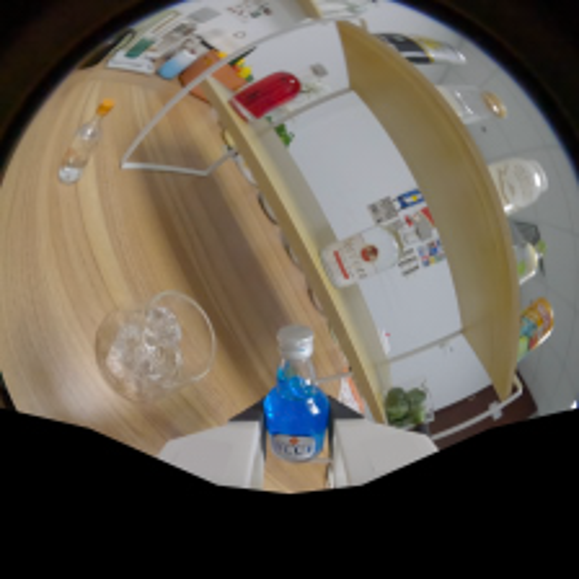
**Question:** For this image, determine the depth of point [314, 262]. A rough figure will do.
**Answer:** 7 in

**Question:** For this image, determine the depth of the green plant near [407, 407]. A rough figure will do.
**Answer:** 8 in

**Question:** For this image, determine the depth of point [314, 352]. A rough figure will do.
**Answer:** 20 in

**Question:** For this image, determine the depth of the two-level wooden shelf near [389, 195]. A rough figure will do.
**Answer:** 66 in

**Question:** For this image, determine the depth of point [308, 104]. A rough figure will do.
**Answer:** 11 in

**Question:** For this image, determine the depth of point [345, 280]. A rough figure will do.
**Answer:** 7 in

